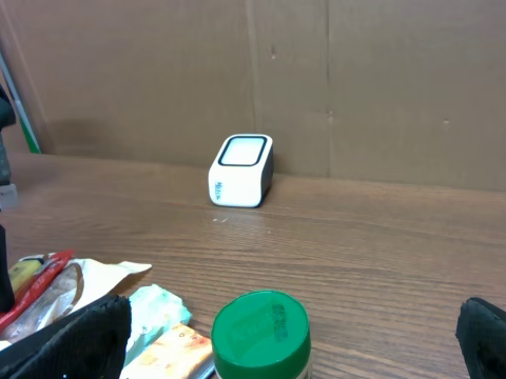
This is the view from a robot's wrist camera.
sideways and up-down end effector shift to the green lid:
left by 0.9 inches, down by 4.3 inches
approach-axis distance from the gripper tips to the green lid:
3.5 inches
